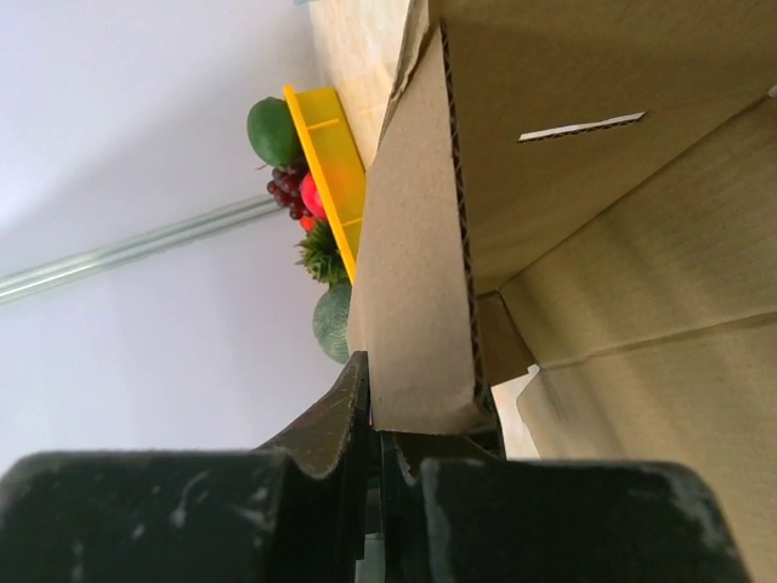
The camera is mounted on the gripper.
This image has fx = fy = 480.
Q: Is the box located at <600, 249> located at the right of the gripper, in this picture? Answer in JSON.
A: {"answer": true}
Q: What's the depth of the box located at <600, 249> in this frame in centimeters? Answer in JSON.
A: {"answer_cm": 18.4}
